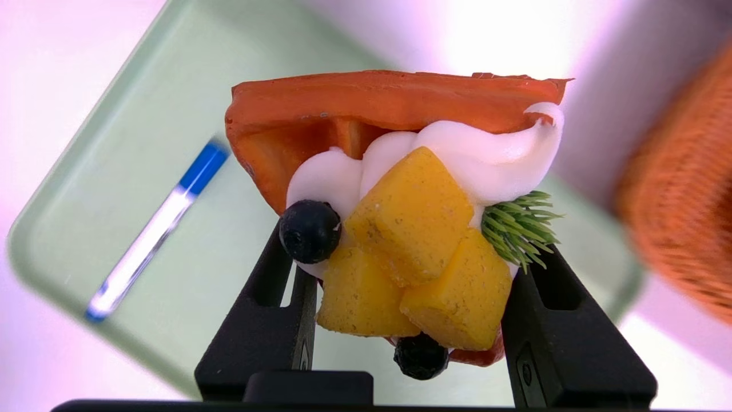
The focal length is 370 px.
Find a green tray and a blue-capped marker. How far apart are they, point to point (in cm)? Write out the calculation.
Green tray: at (219, 43), depth: about 26.3 cm
Blue-capped marker: at (209, 161), depth: about 24.8 cm
Gap in the image plane: about 8.5 cm
Depth gap = 26.3 - 24.8 = 1.5 cm
Straight-line distance = sqrt(gap in the image plane^2 + depth gap^2) = sqrt(8.5^2 + 1.5^2) = 8.6 cm
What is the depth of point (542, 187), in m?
0.265
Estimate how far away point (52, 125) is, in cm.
26.5
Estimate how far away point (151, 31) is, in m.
0.262
